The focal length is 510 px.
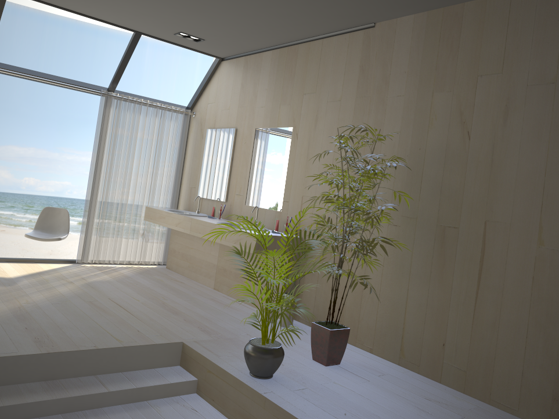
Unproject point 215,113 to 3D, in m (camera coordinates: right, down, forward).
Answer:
(-0.80, -1.21, 6.40)

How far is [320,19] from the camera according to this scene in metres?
4.50

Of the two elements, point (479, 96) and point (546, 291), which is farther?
point (479, 96)

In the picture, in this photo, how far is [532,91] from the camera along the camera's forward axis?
3291 millimetres

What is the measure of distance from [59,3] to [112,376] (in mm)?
3717

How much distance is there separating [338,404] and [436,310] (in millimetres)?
1118

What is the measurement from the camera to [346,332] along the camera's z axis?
3743mm

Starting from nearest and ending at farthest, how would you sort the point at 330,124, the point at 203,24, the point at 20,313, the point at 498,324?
1. the point at 498,324
2. the point at 20,313
3. the point at 330,124
4. the point at 203,24

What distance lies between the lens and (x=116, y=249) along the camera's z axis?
6437mm

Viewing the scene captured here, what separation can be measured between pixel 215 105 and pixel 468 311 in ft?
13.4

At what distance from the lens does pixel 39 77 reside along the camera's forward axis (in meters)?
5.71

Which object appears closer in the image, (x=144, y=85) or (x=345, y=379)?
(x=345, y=379)

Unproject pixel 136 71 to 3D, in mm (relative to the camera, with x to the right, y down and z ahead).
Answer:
(-4523, -4364, 16031)

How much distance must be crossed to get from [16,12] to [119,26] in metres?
11.2

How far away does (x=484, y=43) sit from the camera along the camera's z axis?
3578 millimetres

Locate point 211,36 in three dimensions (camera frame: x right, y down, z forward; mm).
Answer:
(-748, -1884, 5497)

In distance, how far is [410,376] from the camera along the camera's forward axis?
12.2ft

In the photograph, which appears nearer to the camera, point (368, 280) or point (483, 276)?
point (483, 276)

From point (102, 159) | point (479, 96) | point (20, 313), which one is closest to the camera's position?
point (479, 96)

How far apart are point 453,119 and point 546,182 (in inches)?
32.7

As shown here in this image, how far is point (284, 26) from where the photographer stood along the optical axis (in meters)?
4.82

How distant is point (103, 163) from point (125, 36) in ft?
36.4

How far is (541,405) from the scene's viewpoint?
313 centimetres
